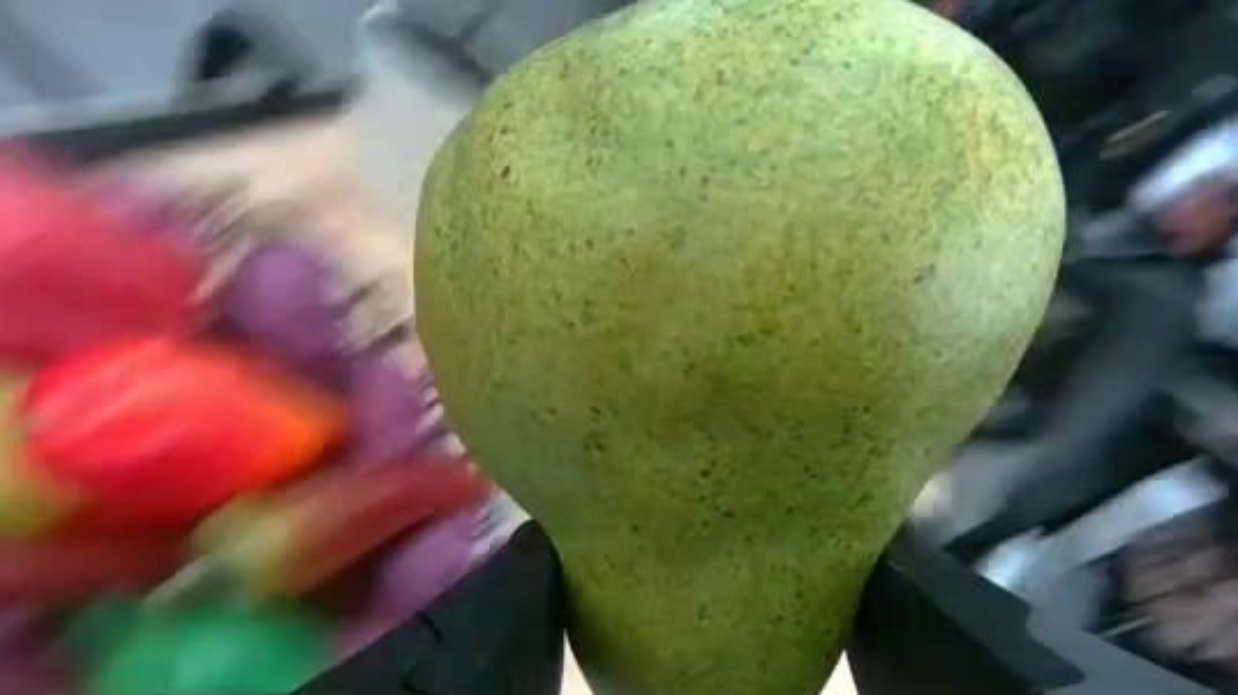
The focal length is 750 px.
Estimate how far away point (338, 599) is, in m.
0.260
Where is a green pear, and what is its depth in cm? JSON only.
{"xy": [744, 206], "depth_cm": 6.8}
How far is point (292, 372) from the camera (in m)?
0.257
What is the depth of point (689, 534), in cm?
8.2
